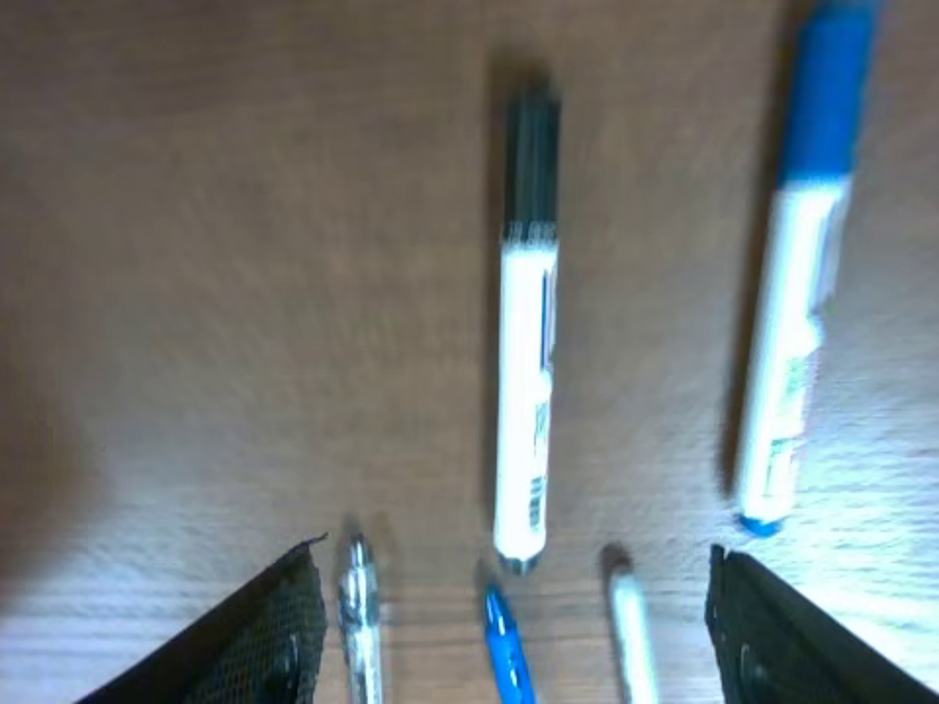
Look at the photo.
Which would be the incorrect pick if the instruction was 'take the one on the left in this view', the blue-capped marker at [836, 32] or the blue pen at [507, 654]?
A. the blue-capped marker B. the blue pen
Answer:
A.
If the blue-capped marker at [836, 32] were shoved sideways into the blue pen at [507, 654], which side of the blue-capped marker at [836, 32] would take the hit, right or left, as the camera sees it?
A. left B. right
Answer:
A.
